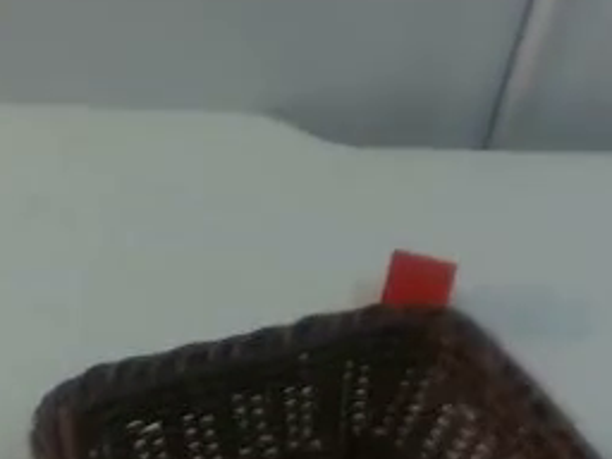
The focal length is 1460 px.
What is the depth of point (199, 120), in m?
0.772
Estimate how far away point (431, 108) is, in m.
0.796
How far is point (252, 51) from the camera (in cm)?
75.8
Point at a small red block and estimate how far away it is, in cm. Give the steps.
Pixel: (421, 278)
Edge pixels: (388, 275), (451, 288)
Apparent size = sqrt((451 - 388)**2 + (288 - 275)**2) = 64 px
Real size ~ 2.8 cm
Depth = focal length * real size / apparent size = 1460 * 2.8 / 64 = 63.9 cm
